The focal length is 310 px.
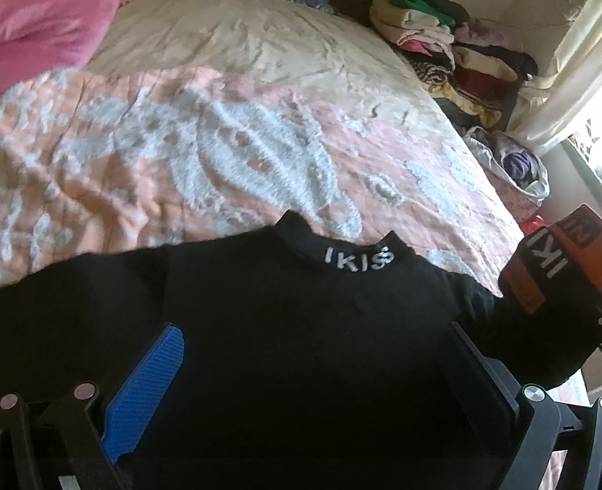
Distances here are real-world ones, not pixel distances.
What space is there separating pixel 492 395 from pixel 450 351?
0.100 feet

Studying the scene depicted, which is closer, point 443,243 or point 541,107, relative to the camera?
point 443,243

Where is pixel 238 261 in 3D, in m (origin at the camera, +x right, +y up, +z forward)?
(-0.052, -0.013, 0.254)

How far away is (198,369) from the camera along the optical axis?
0.626ft

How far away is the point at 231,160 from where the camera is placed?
1.131ft

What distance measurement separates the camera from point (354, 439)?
19.8cm

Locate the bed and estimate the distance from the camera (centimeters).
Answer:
(258, 72), 53.8 centimeters

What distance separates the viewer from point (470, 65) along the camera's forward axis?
4.199 ft

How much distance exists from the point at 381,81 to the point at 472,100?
1015mm

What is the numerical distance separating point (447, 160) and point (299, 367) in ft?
1.939

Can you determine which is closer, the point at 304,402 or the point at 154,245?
the point at 304,402

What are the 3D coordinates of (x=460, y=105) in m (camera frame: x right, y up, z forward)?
(0.871, 0.761, 1.418)

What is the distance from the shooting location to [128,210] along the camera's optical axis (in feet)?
0.782

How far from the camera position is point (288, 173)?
0.371 metres

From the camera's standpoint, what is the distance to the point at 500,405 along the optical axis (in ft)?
0.202

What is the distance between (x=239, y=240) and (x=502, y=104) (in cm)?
195.1

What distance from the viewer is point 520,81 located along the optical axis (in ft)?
4.461

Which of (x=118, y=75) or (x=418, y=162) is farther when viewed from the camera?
(x=418, y=162)
